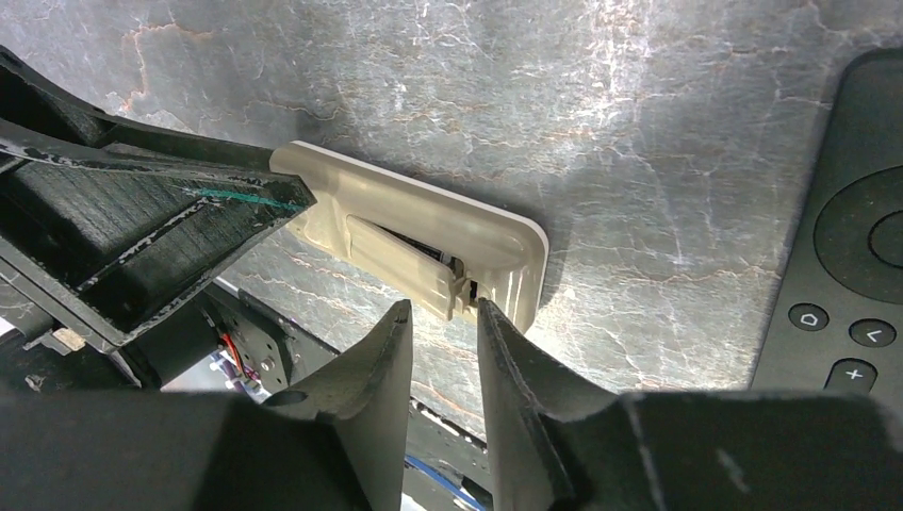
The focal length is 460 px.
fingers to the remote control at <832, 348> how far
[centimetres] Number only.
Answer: 10.3
